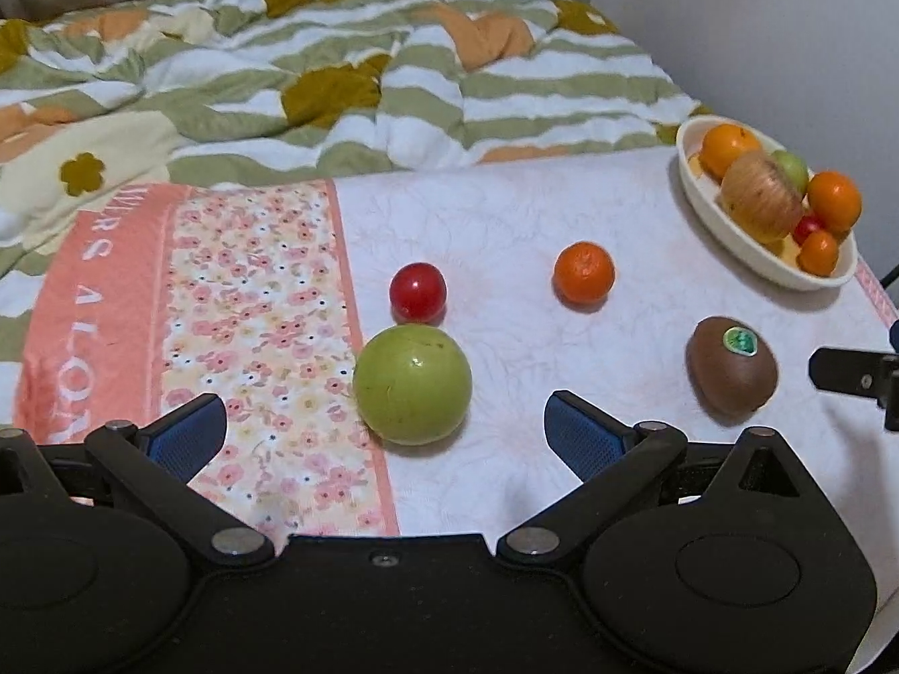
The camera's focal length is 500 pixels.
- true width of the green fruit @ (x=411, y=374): 5.0 cm
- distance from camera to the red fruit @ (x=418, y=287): 25.6 cm
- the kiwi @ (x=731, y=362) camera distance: 22.0 cm
